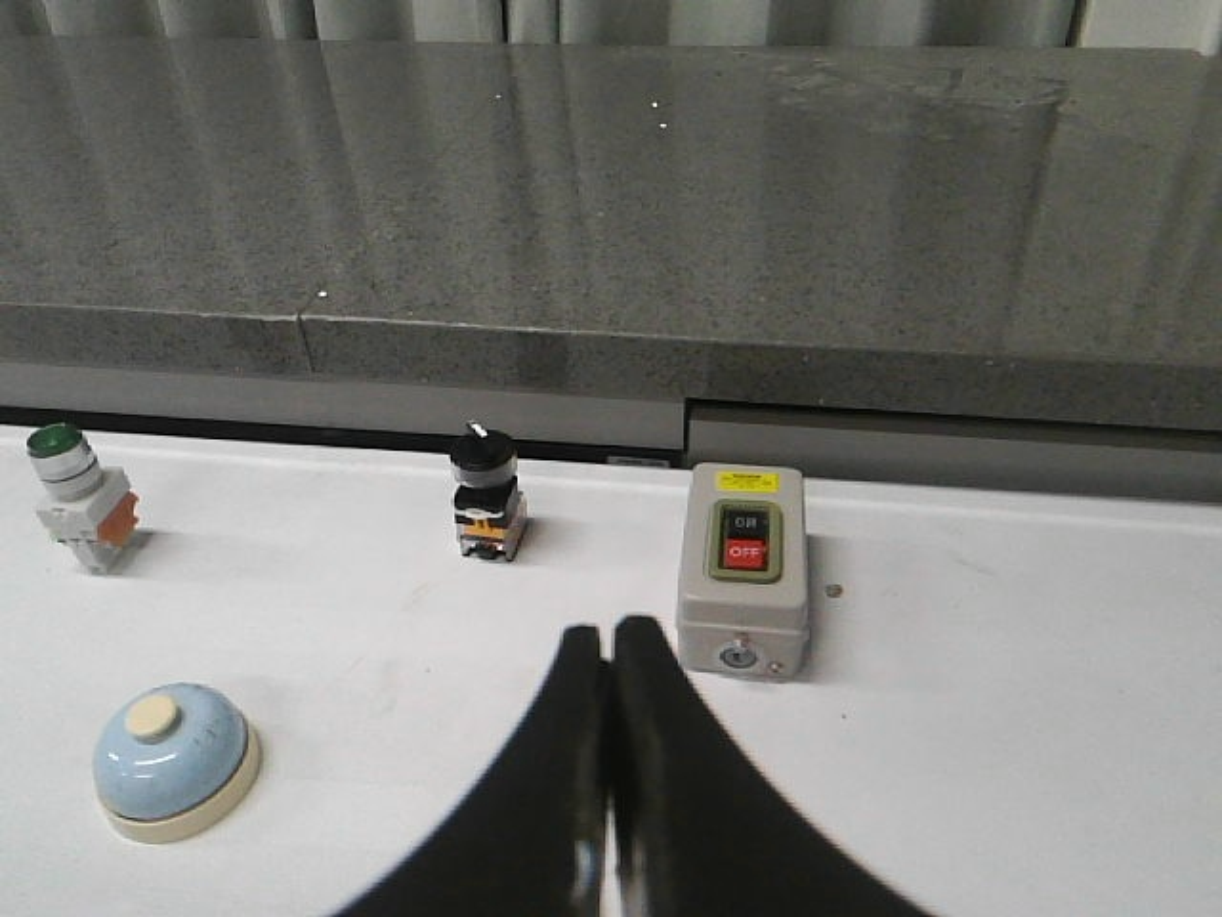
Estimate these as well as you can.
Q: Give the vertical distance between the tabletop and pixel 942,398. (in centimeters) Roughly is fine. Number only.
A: 7
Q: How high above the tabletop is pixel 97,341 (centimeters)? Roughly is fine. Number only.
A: 7
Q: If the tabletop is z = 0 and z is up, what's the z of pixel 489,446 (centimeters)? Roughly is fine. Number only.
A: 7
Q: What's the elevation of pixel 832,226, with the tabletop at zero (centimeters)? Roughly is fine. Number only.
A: 9
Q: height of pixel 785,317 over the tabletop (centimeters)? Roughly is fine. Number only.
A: 9
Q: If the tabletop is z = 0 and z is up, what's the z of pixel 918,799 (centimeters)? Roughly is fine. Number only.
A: 0
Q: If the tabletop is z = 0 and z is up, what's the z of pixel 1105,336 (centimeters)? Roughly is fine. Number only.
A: 9
